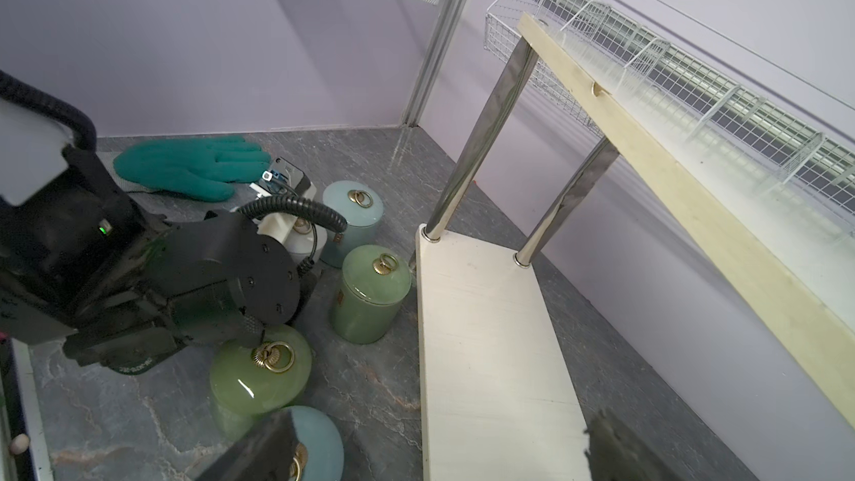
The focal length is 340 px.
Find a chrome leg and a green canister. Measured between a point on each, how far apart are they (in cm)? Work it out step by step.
Chrome leg: pixel (557, 216), depth ≈ 50.2 cm
Green canister: pixel (374, 289), depth ≈ 37.0 cm
Difference in the image plane ≈ 25.7 cm
Depth difference = 50.2 - 37.0 = 13.2 cm
Straight-line distance = sqrt(difference in the image plane^2 + depth difference^2) = sqrt(25.7^2 + 13.2^2) = 28.9 cm
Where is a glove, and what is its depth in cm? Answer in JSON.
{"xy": [194, 165], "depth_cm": 47.2}
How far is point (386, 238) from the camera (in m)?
0.56
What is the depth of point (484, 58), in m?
0.73
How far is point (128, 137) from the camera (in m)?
0.51
